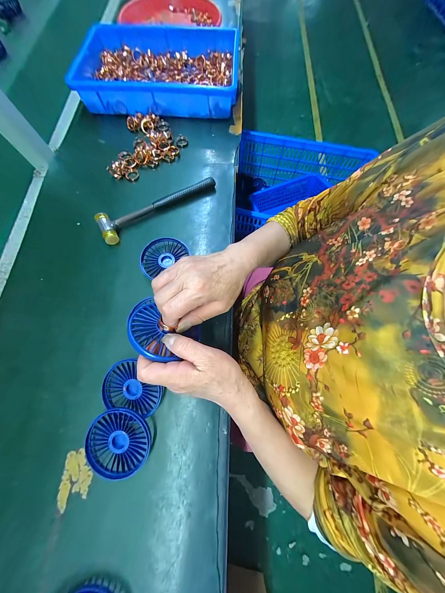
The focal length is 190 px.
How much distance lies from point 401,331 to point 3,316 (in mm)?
530

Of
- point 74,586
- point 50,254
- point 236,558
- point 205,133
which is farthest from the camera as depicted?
point 236,558

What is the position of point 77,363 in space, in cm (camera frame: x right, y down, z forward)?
(-23.9, 11.0, 32.0)

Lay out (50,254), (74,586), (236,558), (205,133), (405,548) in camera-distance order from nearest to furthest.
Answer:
(405,548)
(74,586)
(50,254)
(205,133)
(236,558)

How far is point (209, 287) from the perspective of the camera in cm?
21.0

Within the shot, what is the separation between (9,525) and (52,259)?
15.20 inches

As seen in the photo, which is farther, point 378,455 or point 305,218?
point 305,218

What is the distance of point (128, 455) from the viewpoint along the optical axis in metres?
0.269

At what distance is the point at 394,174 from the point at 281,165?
105.4 cm

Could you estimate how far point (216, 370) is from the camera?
0.200 meters

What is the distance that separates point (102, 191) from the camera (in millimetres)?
406

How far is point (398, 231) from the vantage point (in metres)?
0.163

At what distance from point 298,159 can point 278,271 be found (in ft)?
3.397

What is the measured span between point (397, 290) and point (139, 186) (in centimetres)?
47.3

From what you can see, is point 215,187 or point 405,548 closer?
point 405,548

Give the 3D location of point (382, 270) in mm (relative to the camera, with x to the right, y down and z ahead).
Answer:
(138, -23, 167)

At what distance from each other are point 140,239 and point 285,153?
100.1cm

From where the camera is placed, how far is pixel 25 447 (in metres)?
0.279

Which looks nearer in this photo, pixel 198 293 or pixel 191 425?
pixel 198 293

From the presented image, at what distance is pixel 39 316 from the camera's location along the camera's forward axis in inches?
12.87

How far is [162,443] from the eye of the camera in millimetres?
277

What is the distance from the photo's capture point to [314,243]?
24.3 cm

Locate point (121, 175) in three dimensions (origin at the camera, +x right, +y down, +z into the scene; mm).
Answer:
(-211, -253, 407)
